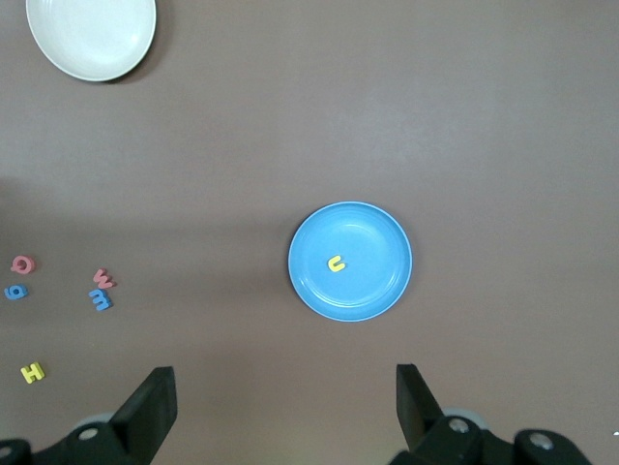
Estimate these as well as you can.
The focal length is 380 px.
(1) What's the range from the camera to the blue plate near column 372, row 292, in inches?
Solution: 24.5
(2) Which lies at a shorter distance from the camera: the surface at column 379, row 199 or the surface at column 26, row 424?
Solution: surface at column 379, row 199
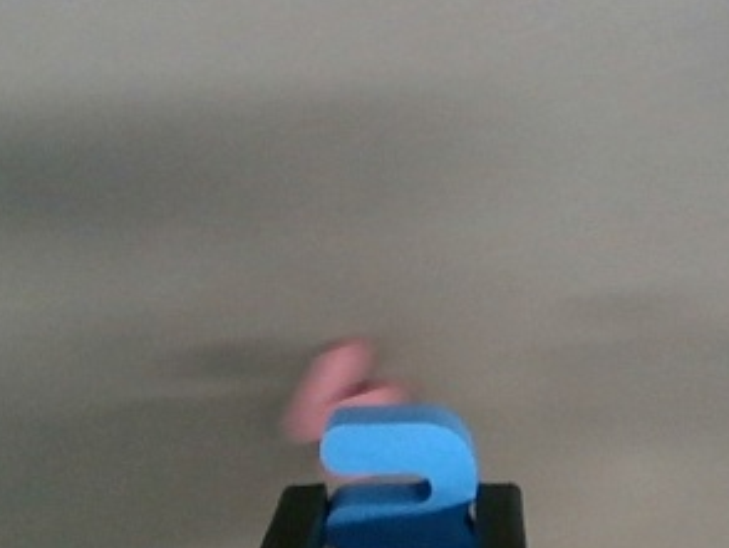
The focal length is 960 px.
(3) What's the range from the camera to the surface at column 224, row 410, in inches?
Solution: 9.8
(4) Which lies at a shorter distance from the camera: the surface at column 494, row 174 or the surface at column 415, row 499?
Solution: surface at column 415, row 499
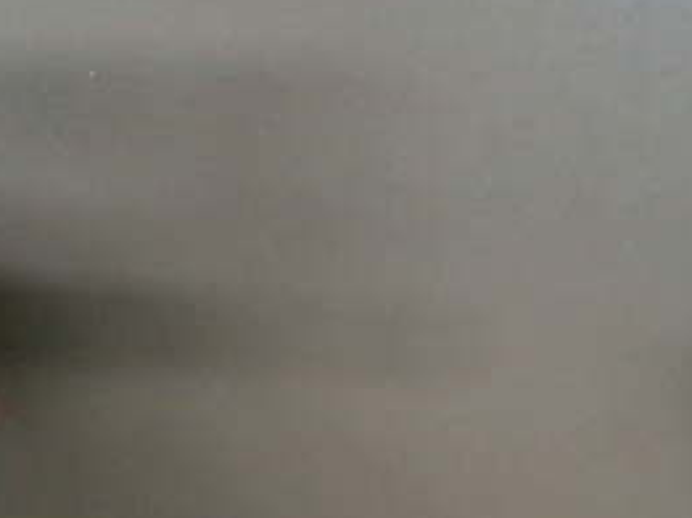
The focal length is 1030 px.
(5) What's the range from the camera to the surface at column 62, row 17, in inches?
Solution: 14.6
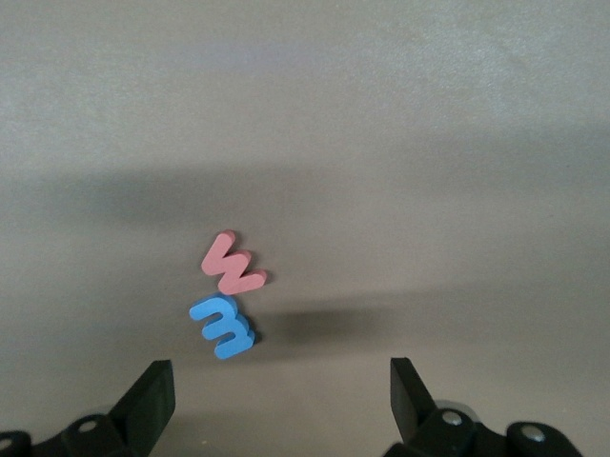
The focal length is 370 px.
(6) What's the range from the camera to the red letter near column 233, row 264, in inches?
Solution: 7.7
